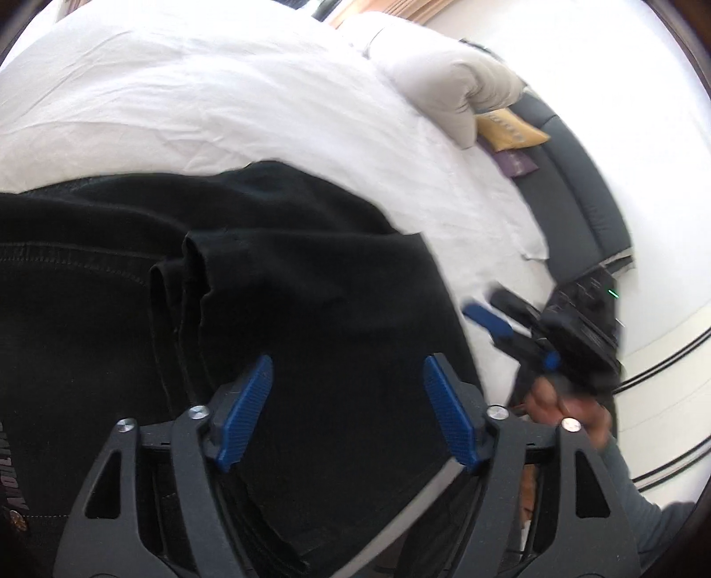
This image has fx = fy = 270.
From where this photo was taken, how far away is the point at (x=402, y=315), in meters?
Around 0.220 m.
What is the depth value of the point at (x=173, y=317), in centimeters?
Around 11.7 cm.
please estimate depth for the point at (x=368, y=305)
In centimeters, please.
Around 20.2 cm.
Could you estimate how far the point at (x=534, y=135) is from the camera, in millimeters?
Around 1087 mm.
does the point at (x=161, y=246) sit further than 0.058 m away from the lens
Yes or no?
Yes.
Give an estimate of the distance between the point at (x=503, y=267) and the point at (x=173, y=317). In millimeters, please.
Around 702 mm.
